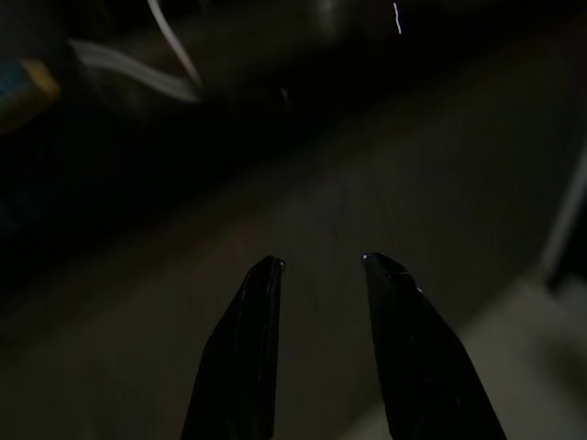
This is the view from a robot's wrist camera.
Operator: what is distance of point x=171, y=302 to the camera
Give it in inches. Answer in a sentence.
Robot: It's about 12.8 in away.
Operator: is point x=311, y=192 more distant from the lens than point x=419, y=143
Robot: No
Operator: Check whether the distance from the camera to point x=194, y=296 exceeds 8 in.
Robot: Yes
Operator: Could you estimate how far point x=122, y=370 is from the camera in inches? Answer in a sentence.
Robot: It's roughly 13.1 in from the lens.
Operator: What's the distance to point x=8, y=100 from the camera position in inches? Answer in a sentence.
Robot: The camera is 11.5 in from point x=8, y=100.
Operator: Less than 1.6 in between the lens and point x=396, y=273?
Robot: No
